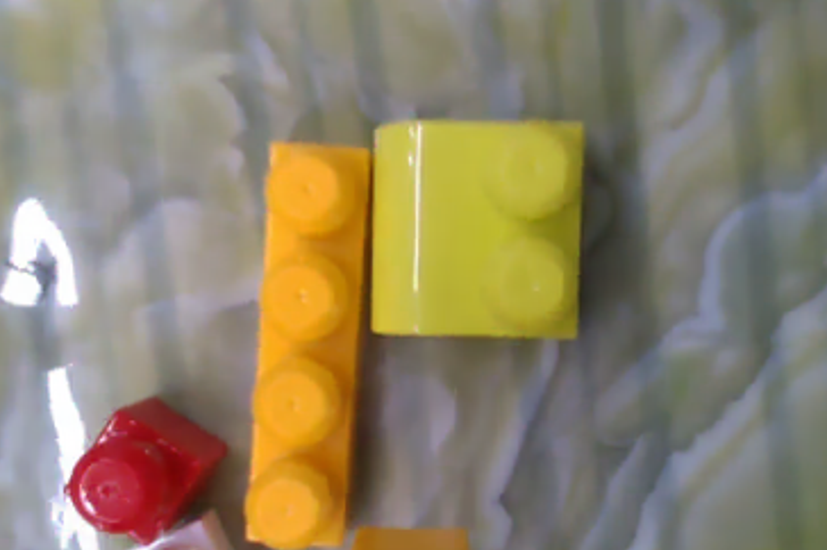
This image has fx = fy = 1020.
Input: Measuring each object's horizontal distance from the right edge of the image, which is closer, the yellow block at [478, 230] or the long orange-yellow brick at [303, 346]?
Output: the yellow block
Input: If a horizontal line sweeps up the photo from its bottom edge, which would it touch first, the long orange-yellow brick at [303, 346] or the yellow block at [478, 230]?
Output: the long orange-yellow brick
Input: When pixel columns are numbered from the right, which object has the smaller column index, the yellow block at [478, 230] or the long orange-yellow brick at [303, 346]?
Output: the yellow block
